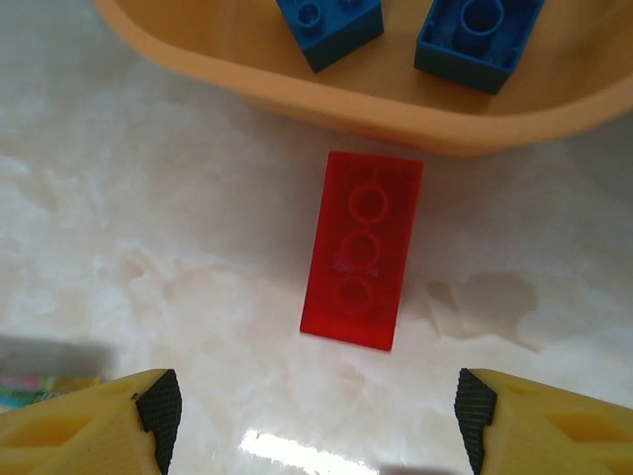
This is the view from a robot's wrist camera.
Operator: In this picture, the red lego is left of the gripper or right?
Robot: right
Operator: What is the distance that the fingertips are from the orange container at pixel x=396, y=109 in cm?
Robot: 6.8 centimeters
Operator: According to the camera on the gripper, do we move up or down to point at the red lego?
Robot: up
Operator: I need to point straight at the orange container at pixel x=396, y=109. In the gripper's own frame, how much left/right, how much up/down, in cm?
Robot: 1.7 centimeters right and 6.1 centimeters up
